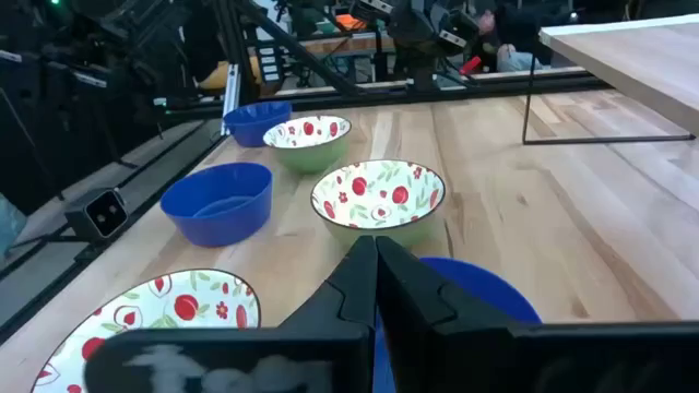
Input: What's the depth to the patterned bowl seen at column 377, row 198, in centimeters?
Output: Looks like 38 cm.
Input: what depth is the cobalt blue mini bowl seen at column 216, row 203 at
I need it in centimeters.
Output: Roughly 43 cm.
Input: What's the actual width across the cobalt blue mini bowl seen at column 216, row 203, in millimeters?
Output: Best guess: 99 mm.
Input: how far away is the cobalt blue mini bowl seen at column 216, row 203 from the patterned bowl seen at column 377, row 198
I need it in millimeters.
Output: Straight line: 200 mm.
